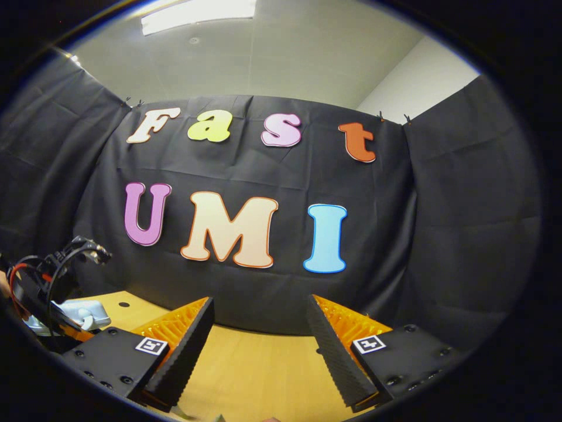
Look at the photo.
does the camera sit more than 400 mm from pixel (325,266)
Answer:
yes
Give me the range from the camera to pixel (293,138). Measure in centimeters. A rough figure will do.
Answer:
approx. 89 cm
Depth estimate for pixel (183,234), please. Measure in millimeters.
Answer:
approx. 706 mm
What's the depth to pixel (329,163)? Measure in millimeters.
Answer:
approx. 869 mm
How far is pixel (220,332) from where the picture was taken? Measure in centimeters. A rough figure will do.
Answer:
approx. 60 cm
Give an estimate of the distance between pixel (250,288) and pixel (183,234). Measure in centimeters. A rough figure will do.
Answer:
approx. 38 cm
